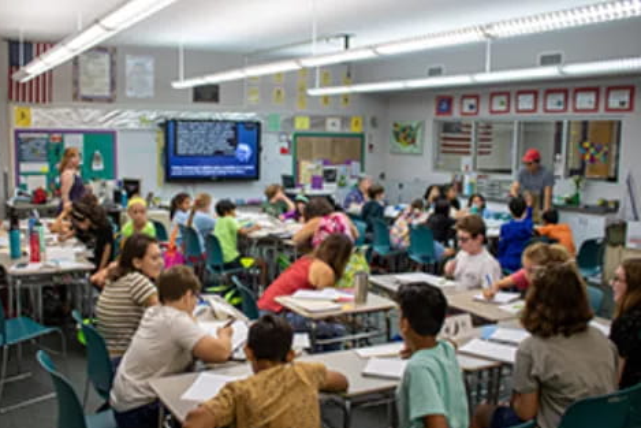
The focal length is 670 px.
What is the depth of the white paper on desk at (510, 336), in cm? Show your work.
Edge pixels: (487, 338), (528, 335)
Physical size: about 21.8 cm
Size in pixels = sqrt((528 - 487)^2 + (338 - 335)^2) = 41 px
Depth = focal length * physical size / size in pixels = 670 * 21.8 / 41 = 356.2 cm
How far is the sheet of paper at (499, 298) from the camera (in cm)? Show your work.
Edge pixels: (473, 297), (520, 297)
Physical size: about 30.4 cm
Size in pixels = 520 - 473 = 47 px
Depth = focal length * physical size / size in pixels = 670 * 30.4 / 47 = 433.4 cm
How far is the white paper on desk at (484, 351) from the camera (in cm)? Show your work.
Edge pixels: (459, 348), (514, 360)
Physical size: about 28.1 cm
Size in pixels = sqrt((514 - 459)^2 + (360 - 348)^2) = 56 px
Depth = focal length * physical size / size in pixels = 670 * 28.1 / 56 = 336.2 cm
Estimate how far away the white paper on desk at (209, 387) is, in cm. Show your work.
Edge pixels: (181, 398), (245, 376)
Physical size: about 28.3 cm
Size in pixels = sqrt((245 - 181)^2 + (398 - 376)^2) = 68 px
Depth = focal length * physical size / size in pixels = 670 * 28.3 / 68 = 278.8 cm
